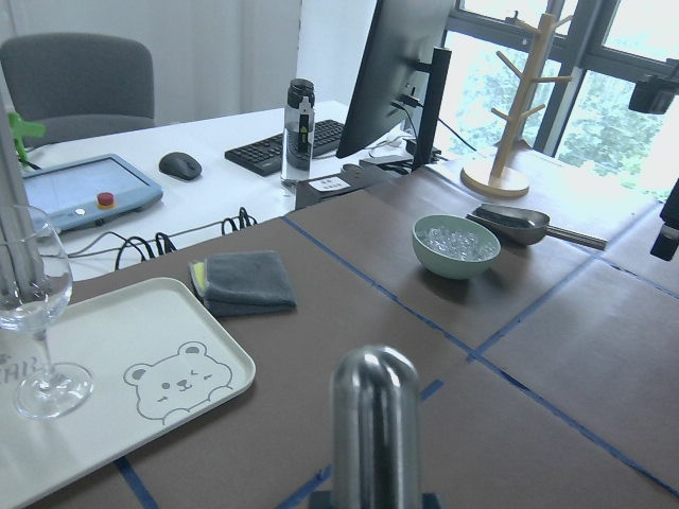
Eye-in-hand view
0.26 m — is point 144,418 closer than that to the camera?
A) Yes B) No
B
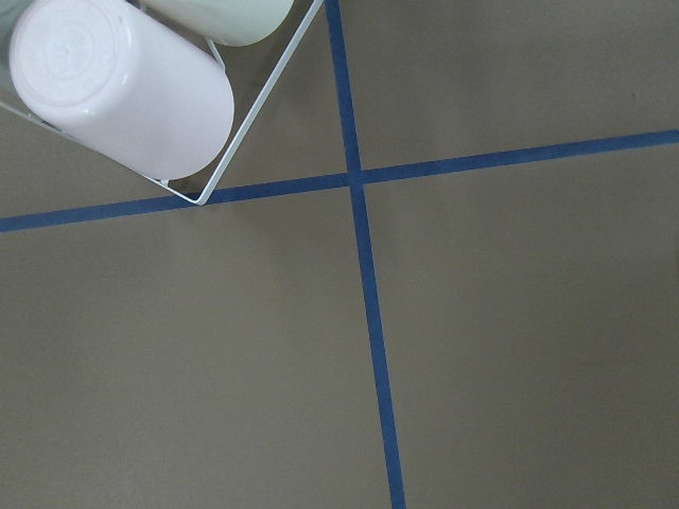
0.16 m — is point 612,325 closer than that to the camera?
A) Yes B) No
B
